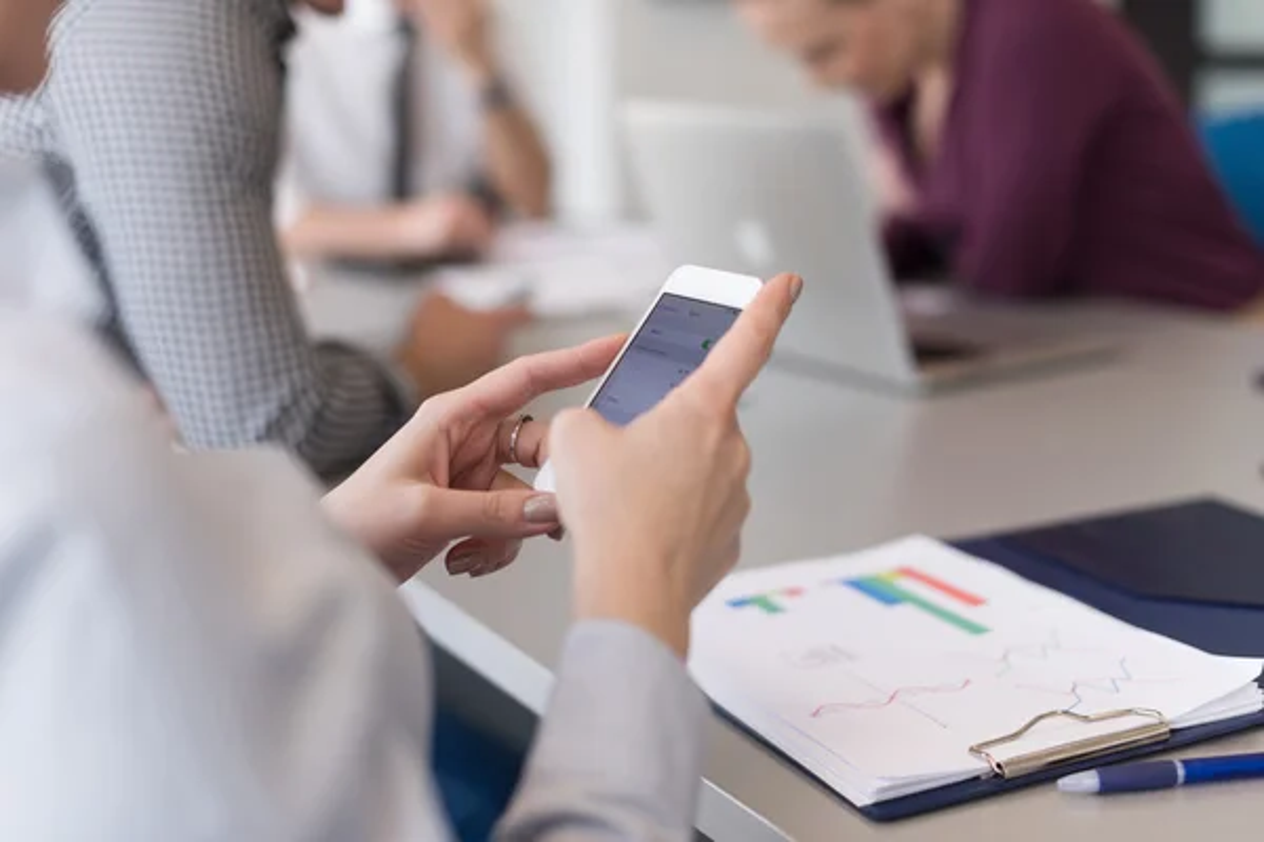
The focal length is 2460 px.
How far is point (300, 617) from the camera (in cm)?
78.3
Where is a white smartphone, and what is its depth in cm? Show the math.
Pixel: (666, 344)
Edges: (536, 487), (734, 274)
Apparent size = √((734 − 536)² + (487 − 274)²) = 291 px
Physical size ≈ 11.7 cm
Depth = focal length × physical size / apparent size = 2460 × 11.7 / 291 = 98.9 cm
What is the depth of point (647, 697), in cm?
85.1
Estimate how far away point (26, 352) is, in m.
0.78
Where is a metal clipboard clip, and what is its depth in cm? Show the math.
Pixel: (1077, 746)
Edges: (974, 756), (1168, 723)
Apparent size = √((1168 − 974)² + (756 − 723)²) = 197 px
Physical size ≈ 7.9 cm
Depth = focal length × physical size / apparent size = 2460 × 7.9 / 197 = 98.6 cm
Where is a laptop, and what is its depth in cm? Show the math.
Pixel: (818, 241)
Edges: (624, 114), (1058, 367)
Apparent size = √((1058 − 624)² + (367 − 114)²) = 502 px
Physical size ≈ 34.6 cm
Depth = focal length × physical size / apparent size = 2460 × 34.6 / 502 = 169.6 cm
